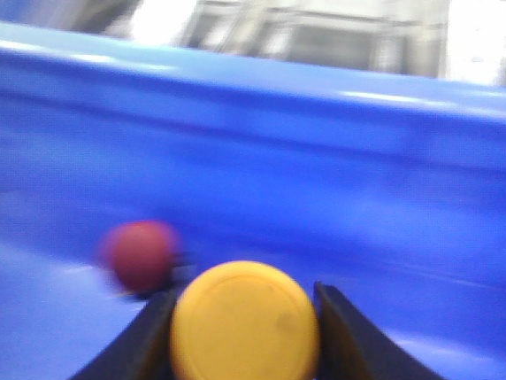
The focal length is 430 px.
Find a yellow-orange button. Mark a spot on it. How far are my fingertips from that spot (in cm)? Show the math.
Where the fingertips would meet: pixel (248, 322), depth ≈ 11.7 cm
Yellow-orange button: pixel (244, 327), depth ≈ 10.0 cm
Forward = object depth - fingertip depth = 10.0 - 11.7 = -1.7 cm
Right of the fingertips ≈ -0.1 cm
Down from the fingertips ≈ -0.3 cm
Total distance = sqrt(forward^2 + right^2 + down^2) = sqrt((-1.7)^2 + (-0.1)^2 + (-0.3)^2) = 1.7 cm
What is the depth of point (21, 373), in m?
0.27
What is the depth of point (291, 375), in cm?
9.7
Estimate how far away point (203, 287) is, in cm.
10.3
